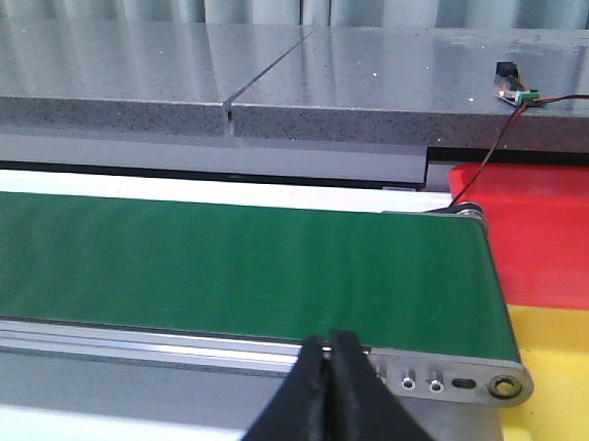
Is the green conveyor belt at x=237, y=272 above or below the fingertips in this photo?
Above
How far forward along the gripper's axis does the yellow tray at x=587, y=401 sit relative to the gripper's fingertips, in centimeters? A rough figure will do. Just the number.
16
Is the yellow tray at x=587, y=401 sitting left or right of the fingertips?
right
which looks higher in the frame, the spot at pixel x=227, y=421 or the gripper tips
The gripper tips
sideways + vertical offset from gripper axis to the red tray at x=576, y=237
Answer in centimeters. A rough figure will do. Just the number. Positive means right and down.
(23, 10)
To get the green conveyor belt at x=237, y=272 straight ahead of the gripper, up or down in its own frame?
down
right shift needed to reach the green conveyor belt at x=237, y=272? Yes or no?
No
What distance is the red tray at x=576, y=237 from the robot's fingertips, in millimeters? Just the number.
434
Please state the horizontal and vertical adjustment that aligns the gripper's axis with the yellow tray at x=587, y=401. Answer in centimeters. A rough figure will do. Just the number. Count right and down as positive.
(16, 13)
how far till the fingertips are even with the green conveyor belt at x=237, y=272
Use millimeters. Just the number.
192
